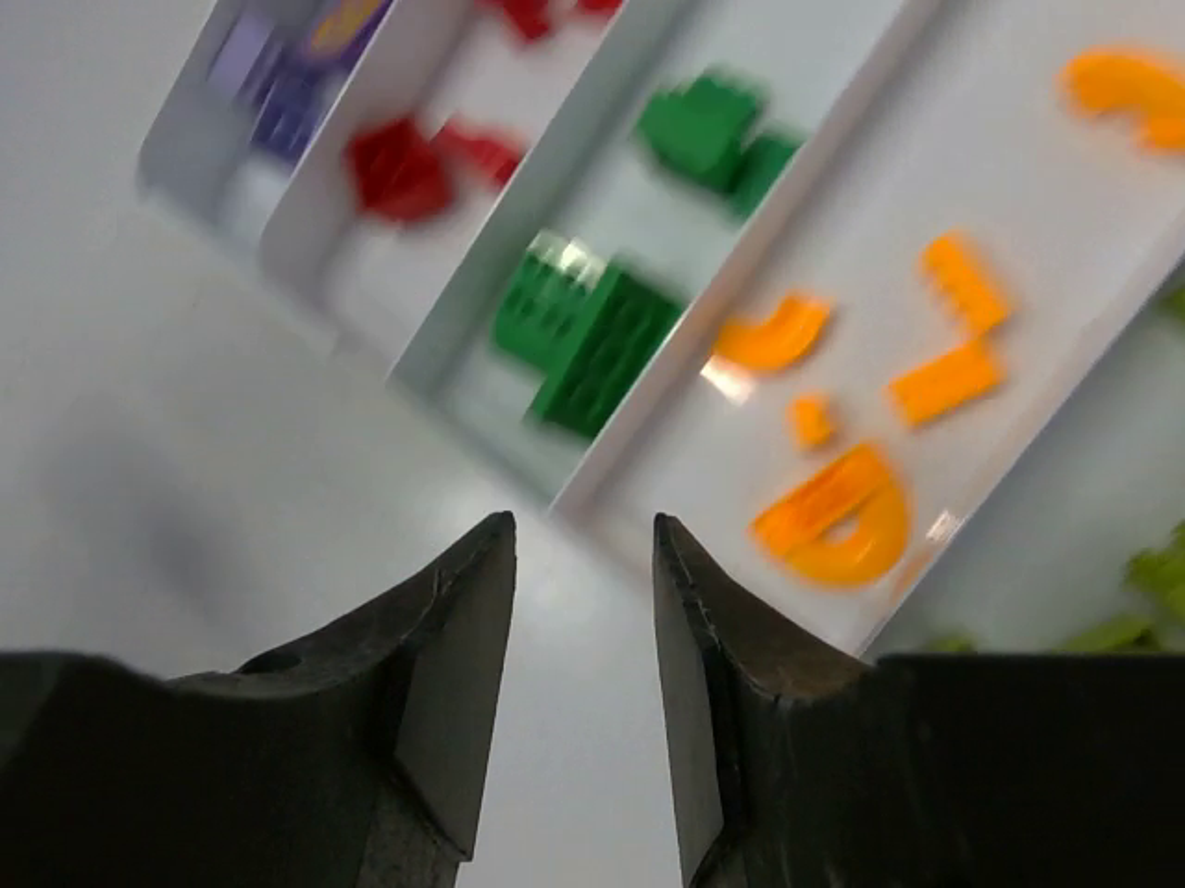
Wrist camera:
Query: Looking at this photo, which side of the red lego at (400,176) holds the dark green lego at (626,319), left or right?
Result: right
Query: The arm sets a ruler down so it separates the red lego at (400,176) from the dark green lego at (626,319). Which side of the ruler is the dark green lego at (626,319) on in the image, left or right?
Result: right
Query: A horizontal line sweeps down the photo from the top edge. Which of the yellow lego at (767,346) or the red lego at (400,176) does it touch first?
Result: the red lego
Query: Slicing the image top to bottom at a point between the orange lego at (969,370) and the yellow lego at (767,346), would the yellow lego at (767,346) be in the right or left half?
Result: left
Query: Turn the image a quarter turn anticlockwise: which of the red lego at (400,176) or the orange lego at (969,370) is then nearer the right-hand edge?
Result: the orange lego
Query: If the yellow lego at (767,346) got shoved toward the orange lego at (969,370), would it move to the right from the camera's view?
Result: yes
